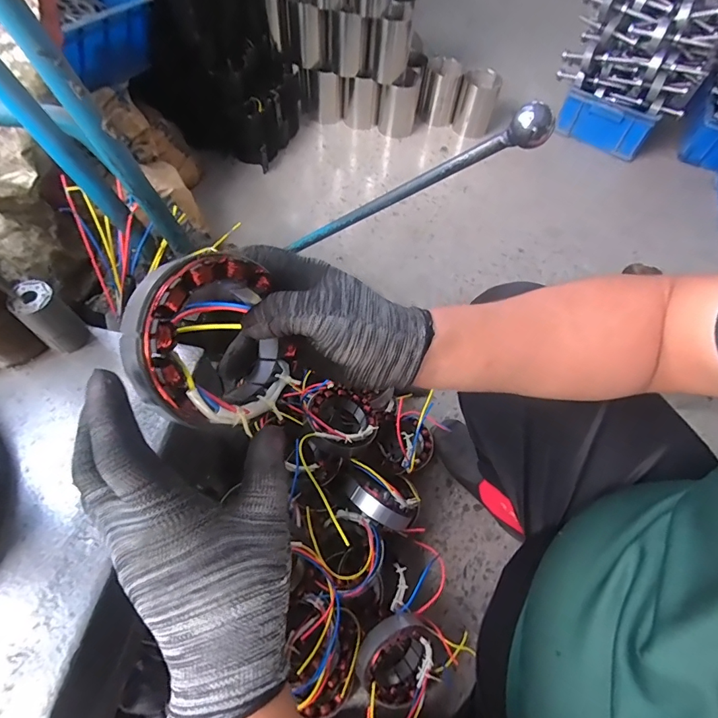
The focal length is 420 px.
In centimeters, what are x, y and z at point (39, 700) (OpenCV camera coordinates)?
(-22.8, 24.4, 30.2)

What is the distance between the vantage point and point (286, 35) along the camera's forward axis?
4.052 ft

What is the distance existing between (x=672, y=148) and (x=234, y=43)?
1430 millimetres

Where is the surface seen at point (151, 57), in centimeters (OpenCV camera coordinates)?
(-56.6, -82.3, 115.2)

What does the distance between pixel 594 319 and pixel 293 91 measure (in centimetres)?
135.7

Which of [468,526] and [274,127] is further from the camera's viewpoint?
[274,127]

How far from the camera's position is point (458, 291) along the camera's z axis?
106.2 centimetres

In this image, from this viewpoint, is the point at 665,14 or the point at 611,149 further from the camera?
the point at 611,149

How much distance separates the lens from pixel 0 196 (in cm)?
51.6

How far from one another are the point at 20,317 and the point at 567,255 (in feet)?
3.944

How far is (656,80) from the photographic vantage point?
1.229 meters

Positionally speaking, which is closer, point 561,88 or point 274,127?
point 274,127

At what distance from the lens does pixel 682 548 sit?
0.270 m

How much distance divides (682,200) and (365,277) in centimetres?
107.8

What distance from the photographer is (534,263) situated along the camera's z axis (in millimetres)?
1146

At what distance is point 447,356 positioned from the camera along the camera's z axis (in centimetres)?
31.6

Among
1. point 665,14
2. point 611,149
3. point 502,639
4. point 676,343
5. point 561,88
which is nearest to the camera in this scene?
point 676,343

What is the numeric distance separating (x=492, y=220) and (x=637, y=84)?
0.620 m

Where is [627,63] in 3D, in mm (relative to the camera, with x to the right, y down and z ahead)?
(793, -874, 1250)

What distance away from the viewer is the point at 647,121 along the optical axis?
1286 mm

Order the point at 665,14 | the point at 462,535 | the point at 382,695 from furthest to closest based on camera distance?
the point at 665,14, the point at 462,535, the point at 382,695

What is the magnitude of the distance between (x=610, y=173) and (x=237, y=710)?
1626 millimetres

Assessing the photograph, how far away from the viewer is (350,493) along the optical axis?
0.643 m
